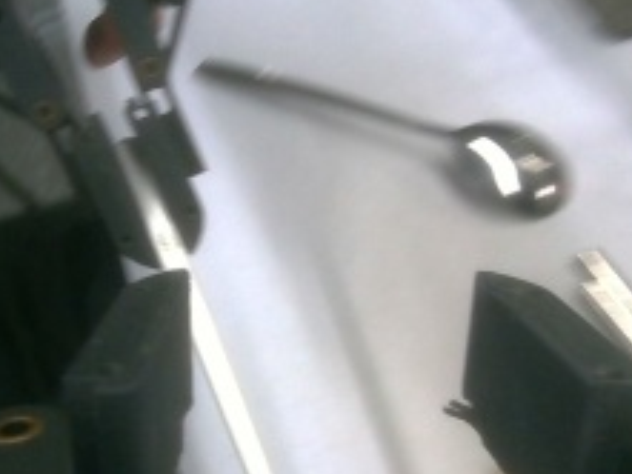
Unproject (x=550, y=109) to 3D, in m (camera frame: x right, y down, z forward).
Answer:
(0.103, -0.056, 0.284)

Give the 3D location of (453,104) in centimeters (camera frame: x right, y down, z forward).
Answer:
(6.1, -6.0, 29.0)

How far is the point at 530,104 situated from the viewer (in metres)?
0.29

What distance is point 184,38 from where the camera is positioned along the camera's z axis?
322 millimetres

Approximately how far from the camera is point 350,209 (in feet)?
0.88

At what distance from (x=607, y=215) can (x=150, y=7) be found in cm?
19.5

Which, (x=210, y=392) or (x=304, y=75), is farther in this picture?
(x=304, y=75)

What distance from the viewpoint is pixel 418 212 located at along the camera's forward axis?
265mm

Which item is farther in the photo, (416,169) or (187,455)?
(416,169)

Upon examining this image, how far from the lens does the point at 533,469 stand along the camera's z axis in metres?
0.08

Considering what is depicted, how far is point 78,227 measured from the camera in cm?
34.4

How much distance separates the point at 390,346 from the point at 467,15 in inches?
6.85

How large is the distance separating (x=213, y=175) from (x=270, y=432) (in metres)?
0.12

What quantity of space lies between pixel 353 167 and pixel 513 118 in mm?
74

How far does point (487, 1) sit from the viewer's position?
1.041ft

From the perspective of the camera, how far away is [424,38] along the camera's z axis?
1.016 feet
